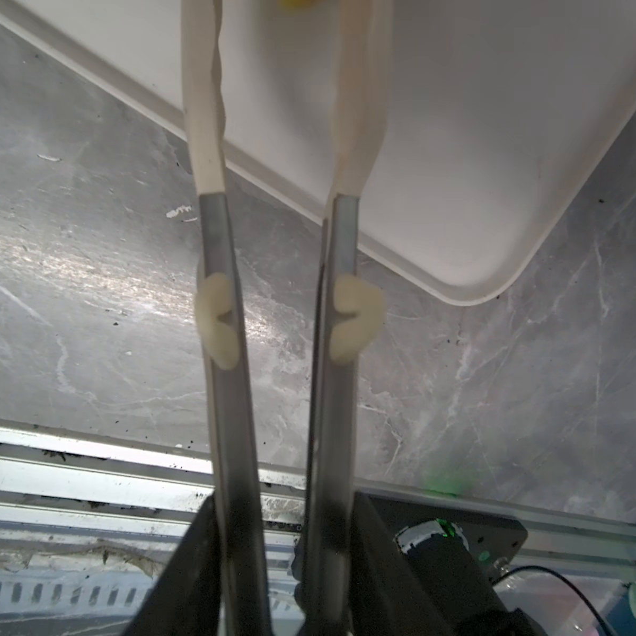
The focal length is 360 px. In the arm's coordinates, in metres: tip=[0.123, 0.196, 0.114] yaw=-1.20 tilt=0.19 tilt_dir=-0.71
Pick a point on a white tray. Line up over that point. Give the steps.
White tray: pixel (522, 82)
Where the gripper would land: (244, 329)
Error right in the picture ~ 0.138 m
Error up in the picture ~ 0.113 m
Picture right, in the arm's axes = (cos(yaw), sin(yaw)) = (cos(-1.20), sin(-1.20)) = (0.362, -0.932)
Picture up, in the arm's axes = (-sin(yaw), cos(yaw)) = (0.932, 0.362)
Move = error right * picture right + error up * picture up = 0.138 * (0.362, -0.932) + 0.113 * (0.932, 0.362) = (0.155, -0.088) m
Target = tip + move = (0.123, 0.196) + (0.155, -0.088) = (0.278, 0.108) m
Length of the move = sqrt(0.155**2 + (-0.088)**2) = 0.178 m
Lined up before moving (within 0.02 m)? 0.178 >= 0.02, so no
